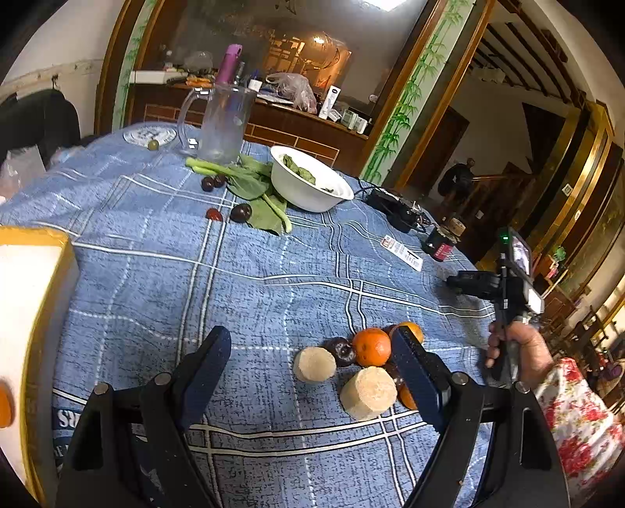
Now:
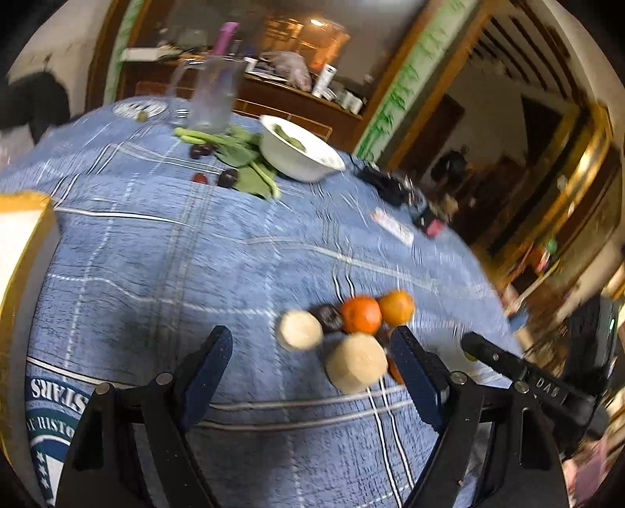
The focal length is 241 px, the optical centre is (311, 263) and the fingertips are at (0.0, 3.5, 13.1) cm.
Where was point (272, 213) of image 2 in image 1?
[286, 249]
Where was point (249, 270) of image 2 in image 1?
[266, 308]
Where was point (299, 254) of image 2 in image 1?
[312, 289]
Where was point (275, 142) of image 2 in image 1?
[285, 174]
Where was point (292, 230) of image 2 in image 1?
[305, 265]
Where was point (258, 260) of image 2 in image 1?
[274, 298]
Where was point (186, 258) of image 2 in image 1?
[206, 298]
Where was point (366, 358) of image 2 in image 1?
[377, 388]
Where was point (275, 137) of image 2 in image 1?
[285, 169]
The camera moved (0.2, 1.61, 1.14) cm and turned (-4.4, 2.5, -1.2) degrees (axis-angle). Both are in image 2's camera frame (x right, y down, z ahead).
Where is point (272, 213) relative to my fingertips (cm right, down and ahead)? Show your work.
Same point in image 1: (286, 249)
Lens distortion: small
Corrected for the turn = (286, 249) rotated by (4.4, -2.5, 1.2) degrees = (276, 230)
Disparity in y = 230 - 213 = 17 px
Pixels from centre = 230 - 263 = -33 px
Depth = (focal length · move down - pixels from centre · move ahead) / disparity = (241 · 1.61 - (-33) · 1.14) / 17 = (388.01 - (-37.62)) / 17 = 425.63 / 17 = 25.0 cm
Right of the camera = (x - centre x) · depth / focal length = (272 - 311) · 25.0 / 241 = -4.0 cm
Down from the camera = (y - centre y) · depth / focal length = (213 - 263) · 25.0 / 241 = -5.2 cm
From the fingertips = (right, down, depth) - fingertips = (-4.0, -5.2, 25.0) - (0.0, 3.5, 13.1) = (-4.0, -8.7, 11.9) cm
Between the fingers? no
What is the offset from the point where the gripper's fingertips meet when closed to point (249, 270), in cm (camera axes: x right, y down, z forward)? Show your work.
Same point in image 1: (266, 308)
Lens distortion: too large to triangulate
Estimated depth ≈ 18.5 cm
Right of the camera = (x - centre x) · depth / focal length = (249 - 311) · 18.5 / 241 = -4.8 cm
Down from the camera = (y - centre y) · depth / focal length = (270 - 263) · 18.5 / 241 = 0.5 cm
From the fingertips = (right, down, depth) - fingertips = (-4.8, 0.5, 18.5) - (0.0, 3.5, 13.1) = (-4.8, -3.0, 5.4) cm
Between the fingers? no
